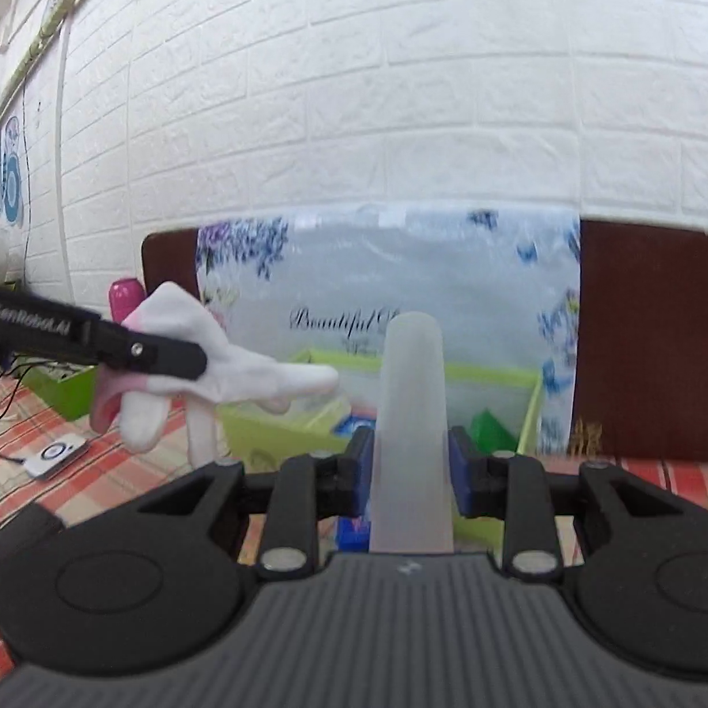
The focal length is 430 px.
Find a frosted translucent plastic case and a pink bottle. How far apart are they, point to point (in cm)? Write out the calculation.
Frosted translucent plastic case: at (413, 432), depth: about 13.7 cm
Pink bottle: at (125, 299), depth: about 54.8 cm
Gap across the image: about 44.0 cm
Depth gap = 54.8 - 13.7 = 41.1 cm
Total distance = sqrt(gap across the image^2 + depth gap^2) = sqrt(44.0^2 + 41.1^2) = 60.2 cm
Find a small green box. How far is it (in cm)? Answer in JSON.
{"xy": [62, 392], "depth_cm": 48.8}
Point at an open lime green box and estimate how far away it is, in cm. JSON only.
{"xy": [488, 374], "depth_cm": 42.6}
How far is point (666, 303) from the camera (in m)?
0.350
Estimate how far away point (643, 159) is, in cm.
33.8
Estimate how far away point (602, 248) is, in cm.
36.0
